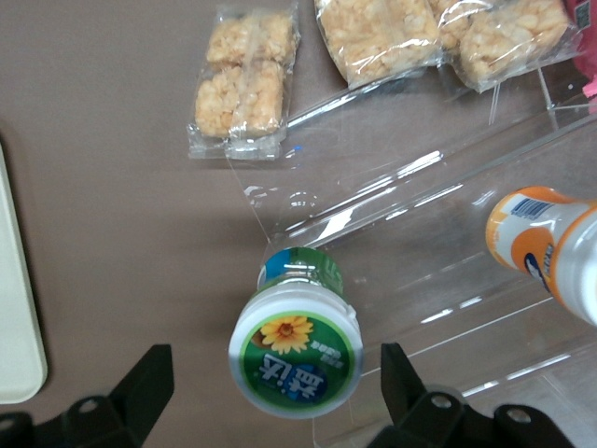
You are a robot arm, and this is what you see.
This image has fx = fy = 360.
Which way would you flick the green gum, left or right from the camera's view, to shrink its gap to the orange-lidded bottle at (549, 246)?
Right
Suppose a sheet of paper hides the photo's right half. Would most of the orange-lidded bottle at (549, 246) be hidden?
Yes
